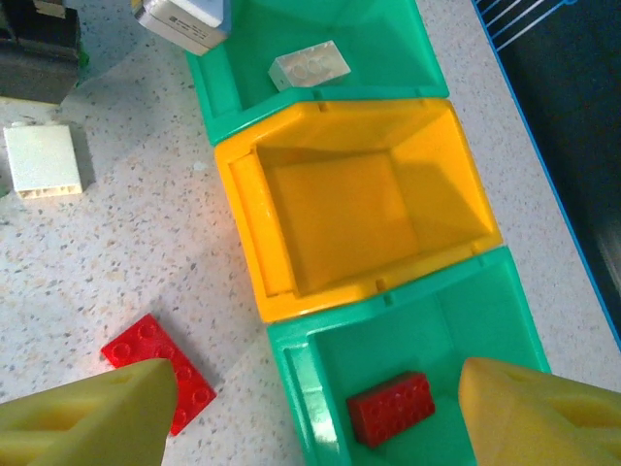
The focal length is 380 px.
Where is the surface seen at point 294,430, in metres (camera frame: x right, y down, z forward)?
(-0.012, 0.132, 0.258)

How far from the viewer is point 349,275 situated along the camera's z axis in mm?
303

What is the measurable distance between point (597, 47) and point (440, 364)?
409 millimetres

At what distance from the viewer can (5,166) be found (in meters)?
0.218

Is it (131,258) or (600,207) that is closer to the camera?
(131,258)

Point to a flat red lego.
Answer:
(181, 367)

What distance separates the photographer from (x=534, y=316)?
1.317 feet

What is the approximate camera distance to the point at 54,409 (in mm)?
70

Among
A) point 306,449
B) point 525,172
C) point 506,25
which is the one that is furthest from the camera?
point 506,25

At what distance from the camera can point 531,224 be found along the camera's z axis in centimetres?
43.7

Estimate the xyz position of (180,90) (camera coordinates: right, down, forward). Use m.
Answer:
(-0.097, -0.108, 0.279)

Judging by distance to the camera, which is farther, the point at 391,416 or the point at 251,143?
the point at 391,416

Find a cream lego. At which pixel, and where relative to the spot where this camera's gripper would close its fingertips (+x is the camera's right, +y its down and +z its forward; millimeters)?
(309, 66), offset (-4, -174, 216)

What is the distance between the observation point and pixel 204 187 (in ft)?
0.887

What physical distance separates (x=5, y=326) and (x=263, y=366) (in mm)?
149

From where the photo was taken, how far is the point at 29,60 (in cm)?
16.4

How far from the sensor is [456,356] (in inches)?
13.02

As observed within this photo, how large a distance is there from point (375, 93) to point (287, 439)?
24.2 centimetres

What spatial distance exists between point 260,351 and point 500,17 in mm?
528
